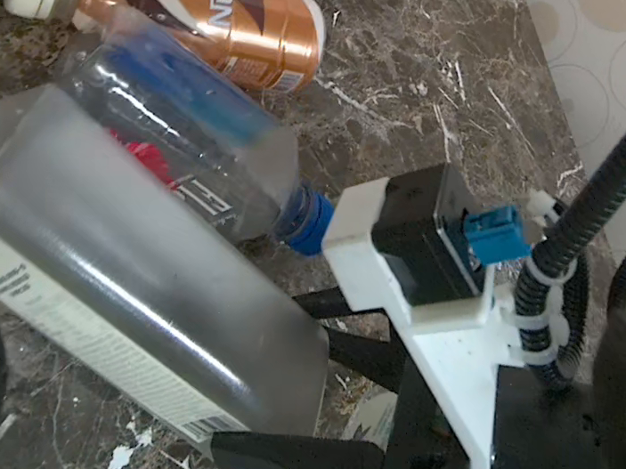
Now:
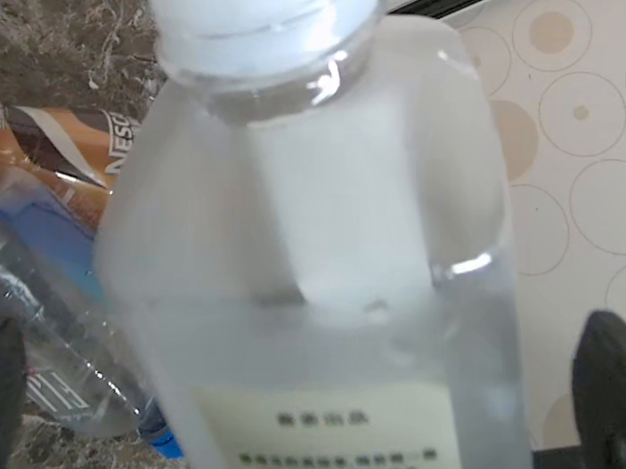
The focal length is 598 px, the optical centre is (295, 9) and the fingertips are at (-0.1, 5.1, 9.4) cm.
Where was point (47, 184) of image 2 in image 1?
[158, 26]
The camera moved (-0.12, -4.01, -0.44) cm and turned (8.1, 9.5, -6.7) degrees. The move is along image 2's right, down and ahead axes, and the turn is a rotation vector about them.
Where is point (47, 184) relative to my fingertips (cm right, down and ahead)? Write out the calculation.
Match in image 1: (158, 26)
Lens distortion: small, but non-square pixels can throw off triangulation
Depth ~ 27.1 cm
Right of the camera ~ -11.3 cm
Down from the camera ~ 7.4 cm
From the fingertips = (right, down, depth) - fingertips = (-11.3, 7.4, 27.1) - (-0.1, 5.1, 9.4) = (-11.2, 2.3, 17.7) cm
Between the fingers? no
